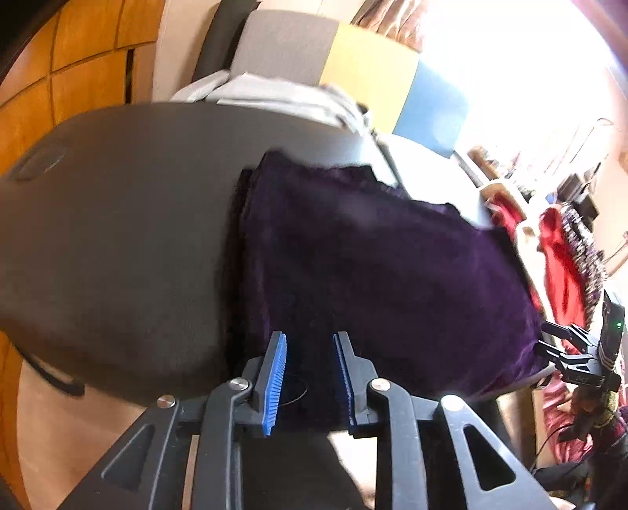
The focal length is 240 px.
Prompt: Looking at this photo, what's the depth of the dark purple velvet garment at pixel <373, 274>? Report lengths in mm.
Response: Somewhere near 178mm.

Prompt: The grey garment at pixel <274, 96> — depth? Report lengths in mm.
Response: 598mm, roughly.

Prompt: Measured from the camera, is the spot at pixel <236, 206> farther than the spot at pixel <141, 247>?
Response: yes

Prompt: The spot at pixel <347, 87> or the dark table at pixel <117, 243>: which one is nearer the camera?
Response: The dark table at pixel <117, 243> is closer.

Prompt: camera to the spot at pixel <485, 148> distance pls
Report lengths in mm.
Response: That's 1131mm.

